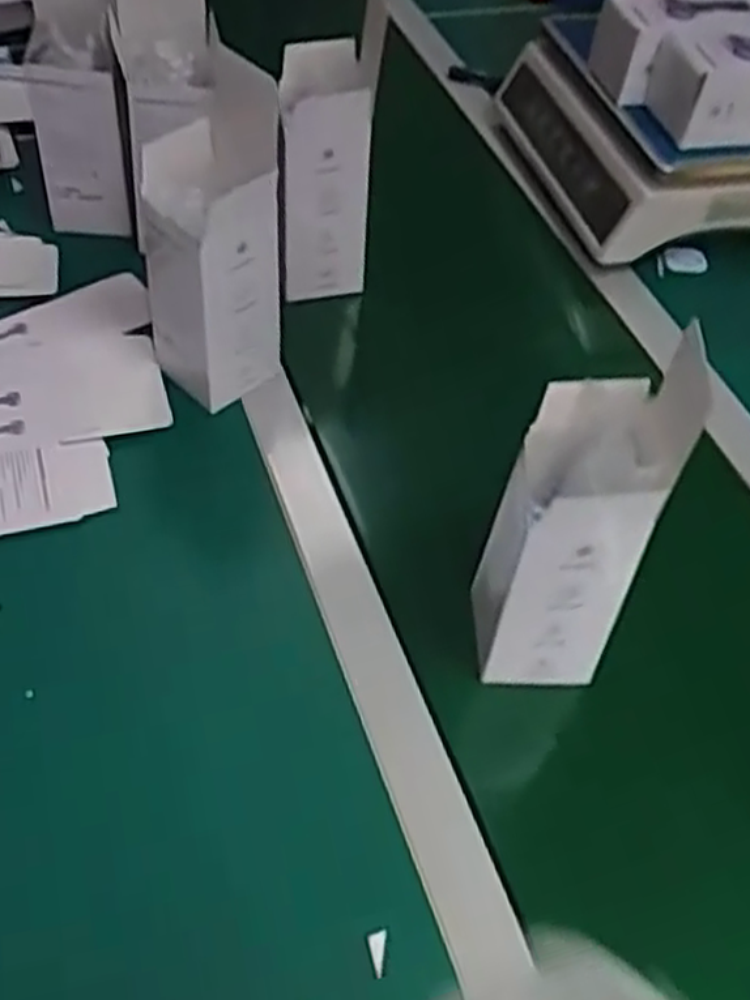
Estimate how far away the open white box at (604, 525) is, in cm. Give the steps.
Edge pixels: (693, 320), (529, 687)
True size ~ 23.1 cm
Apparent size = sqrt((693 - 529)**2 + (687 - 320)**2) = 402 px
Focal length ~ 990 px
Distance from the camera = focal length * true size / apparent size = 990 * 23.1 / 402 = 56.9 cm
